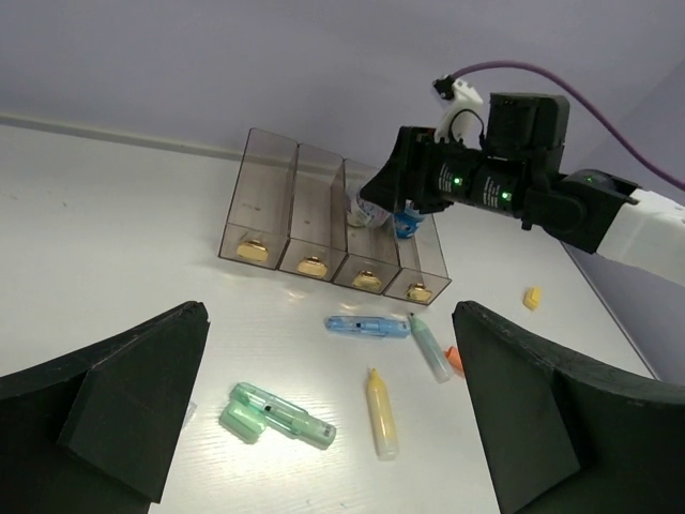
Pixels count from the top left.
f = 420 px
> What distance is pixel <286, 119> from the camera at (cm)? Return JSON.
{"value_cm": 69}
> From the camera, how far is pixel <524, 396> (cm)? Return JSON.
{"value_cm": 9}
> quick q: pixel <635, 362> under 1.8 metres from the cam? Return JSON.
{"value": true}
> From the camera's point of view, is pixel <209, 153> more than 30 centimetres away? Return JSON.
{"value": true}
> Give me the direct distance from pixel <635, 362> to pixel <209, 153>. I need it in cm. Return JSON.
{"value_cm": 82}
